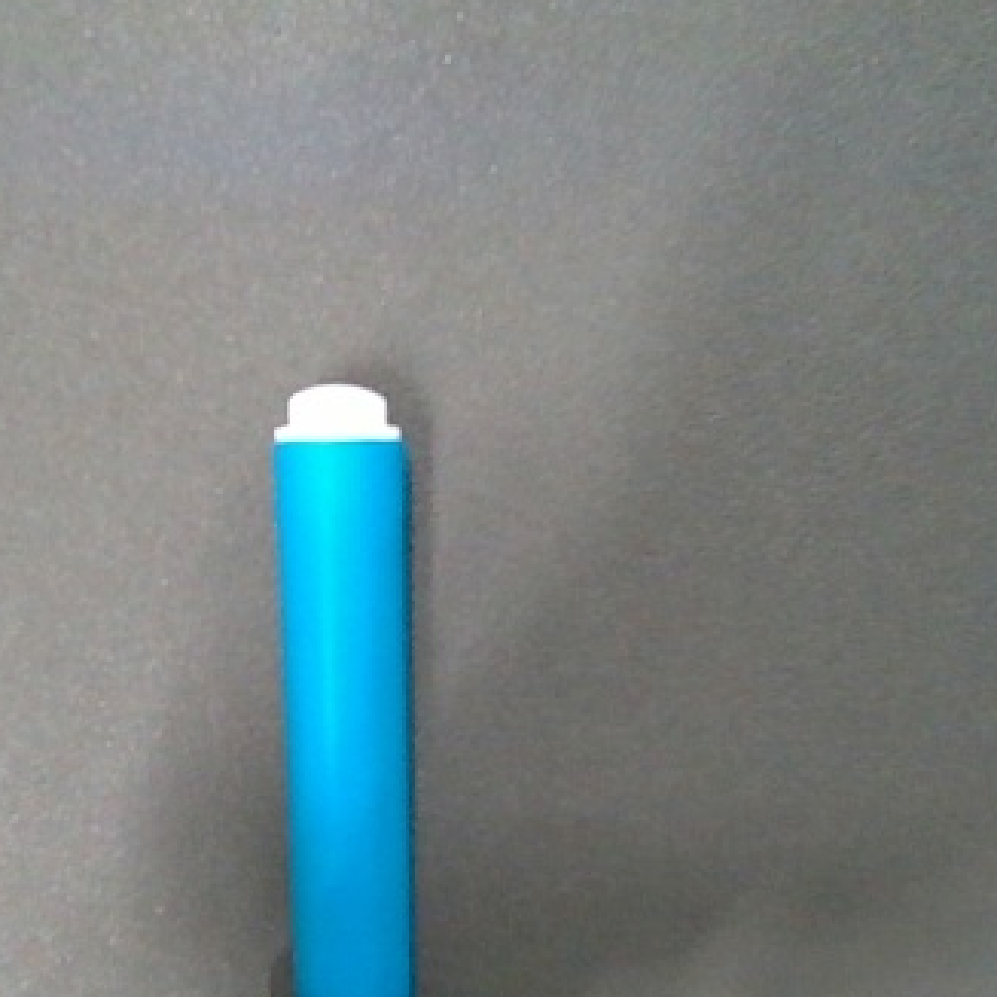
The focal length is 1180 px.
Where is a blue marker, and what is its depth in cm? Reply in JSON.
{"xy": [339, 446], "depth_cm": 13.1}
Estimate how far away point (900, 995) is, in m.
0.160
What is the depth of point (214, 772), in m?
0.156
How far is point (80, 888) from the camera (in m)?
0.158
